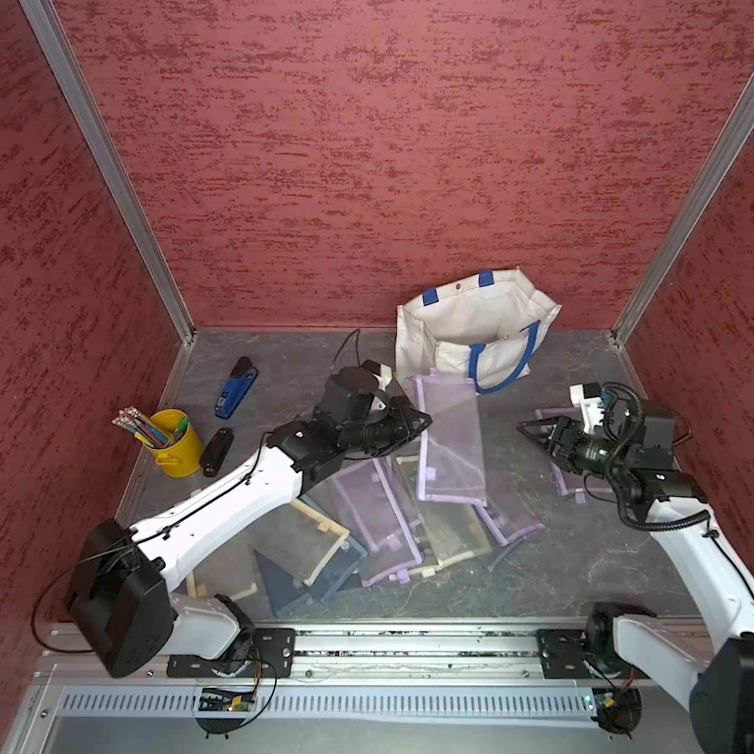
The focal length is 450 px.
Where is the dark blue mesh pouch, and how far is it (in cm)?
(287, 594), 81.0 cm
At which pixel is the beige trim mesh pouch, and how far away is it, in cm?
(312, 540), 84.8 cm
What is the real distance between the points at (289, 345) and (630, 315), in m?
0.90
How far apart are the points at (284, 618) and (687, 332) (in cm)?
101.8
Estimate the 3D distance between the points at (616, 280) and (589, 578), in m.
0.71
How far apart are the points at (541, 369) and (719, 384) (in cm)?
36.4
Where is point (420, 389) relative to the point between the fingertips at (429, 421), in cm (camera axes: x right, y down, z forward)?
-1.4, -5.3, 2.2
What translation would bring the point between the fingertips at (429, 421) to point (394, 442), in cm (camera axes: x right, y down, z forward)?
-6.0, 2.3, -8.0
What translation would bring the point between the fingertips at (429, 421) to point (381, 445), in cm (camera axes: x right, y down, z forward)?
-7.9, 2.6, -8.6
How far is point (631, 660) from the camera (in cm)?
61.1
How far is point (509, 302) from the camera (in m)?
1.09
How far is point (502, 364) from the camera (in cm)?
102.2
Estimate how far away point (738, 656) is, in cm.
40.2
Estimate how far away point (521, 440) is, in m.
1.03
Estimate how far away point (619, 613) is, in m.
0.66
